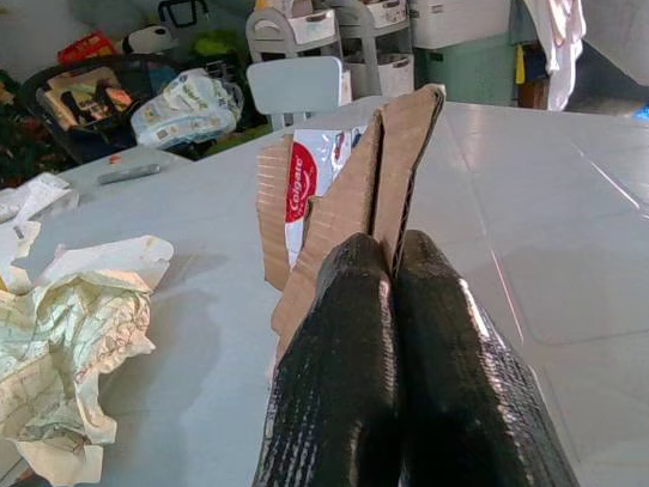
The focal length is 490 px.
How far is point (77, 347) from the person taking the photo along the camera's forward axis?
9.16 inches

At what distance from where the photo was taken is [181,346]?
0.278 metres

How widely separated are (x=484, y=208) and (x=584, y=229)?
0.073 metres

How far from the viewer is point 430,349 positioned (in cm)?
6.4

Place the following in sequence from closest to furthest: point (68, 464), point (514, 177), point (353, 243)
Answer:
point (353, 243), point (68, 464), point (514, 177)

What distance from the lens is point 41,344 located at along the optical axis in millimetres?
237

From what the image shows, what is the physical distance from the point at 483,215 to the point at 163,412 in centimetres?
25.1

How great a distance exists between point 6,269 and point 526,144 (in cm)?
44.4

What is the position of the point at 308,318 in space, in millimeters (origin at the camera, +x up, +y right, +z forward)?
(-11, -2, 70)

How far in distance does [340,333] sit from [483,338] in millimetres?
19

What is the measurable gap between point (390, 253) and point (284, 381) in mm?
38

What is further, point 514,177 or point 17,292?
point 514,177

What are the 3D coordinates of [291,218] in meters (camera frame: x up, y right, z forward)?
(0.010, -0.013, 0.196)

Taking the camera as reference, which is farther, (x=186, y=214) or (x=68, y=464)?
(x=186, y=214)

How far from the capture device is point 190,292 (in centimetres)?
32.7

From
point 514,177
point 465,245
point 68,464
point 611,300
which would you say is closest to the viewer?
point 68,464

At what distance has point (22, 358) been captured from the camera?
0.230m

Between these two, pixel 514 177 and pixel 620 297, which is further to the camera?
pixel 514 177

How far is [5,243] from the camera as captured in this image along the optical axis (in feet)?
1.065

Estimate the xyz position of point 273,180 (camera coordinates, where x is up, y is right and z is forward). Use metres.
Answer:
(0.027, -0.021, 0.206)

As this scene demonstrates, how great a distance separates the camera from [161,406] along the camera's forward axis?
24.2cm

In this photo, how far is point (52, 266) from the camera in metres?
0.323

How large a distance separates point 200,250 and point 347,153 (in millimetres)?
231
